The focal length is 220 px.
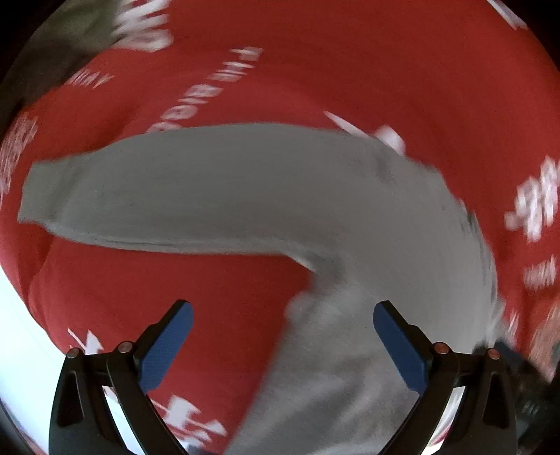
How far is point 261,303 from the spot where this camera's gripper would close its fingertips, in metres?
0.051

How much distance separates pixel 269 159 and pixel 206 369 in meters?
0.201

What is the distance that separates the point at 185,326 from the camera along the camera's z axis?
9.6cm

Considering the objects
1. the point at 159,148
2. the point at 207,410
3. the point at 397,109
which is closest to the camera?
the point at 207,410

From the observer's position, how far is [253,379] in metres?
0.160

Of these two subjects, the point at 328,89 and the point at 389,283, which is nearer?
the point at 389,283

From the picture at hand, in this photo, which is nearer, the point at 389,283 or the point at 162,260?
the point at 162,260

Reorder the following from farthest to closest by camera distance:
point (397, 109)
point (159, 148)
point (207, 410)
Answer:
point (397, 109), point (159, 148), point (207, 410)

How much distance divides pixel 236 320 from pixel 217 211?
0.304ft

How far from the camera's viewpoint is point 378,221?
20.2cm

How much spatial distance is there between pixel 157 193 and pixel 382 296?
0.233m

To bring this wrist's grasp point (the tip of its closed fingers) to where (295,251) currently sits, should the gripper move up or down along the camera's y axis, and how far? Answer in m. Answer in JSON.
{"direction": "up", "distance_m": 0.024}

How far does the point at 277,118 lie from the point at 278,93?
5.5 cm

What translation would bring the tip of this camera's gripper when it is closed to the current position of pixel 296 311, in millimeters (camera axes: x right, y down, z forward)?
(12, 25, 40)

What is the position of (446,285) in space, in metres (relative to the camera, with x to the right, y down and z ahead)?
(0.218, 0.062, 0.221)

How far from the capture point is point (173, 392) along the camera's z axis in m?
0.145

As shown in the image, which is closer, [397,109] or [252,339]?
[252,339]

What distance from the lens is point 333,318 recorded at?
17.4 cm

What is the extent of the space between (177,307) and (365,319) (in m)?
0.161

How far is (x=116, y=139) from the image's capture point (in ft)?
0.616

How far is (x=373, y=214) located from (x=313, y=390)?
6.99 inches

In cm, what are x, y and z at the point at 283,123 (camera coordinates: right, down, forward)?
(0.2, -13.7, 23.1)

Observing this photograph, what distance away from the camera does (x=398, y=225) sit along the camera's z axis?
209mm

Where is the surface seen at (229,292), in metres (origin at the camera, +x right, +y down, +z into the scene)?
(-0.043, 0.045, 0.172)

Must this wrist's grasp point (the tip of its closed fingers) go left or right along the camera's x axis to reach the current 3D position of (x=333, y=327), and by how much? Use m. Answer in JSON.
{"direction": "right", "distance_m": 0.045}

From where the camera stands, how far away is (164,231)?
0.165 meters

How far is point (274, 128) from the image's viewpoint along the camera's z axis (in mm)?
210
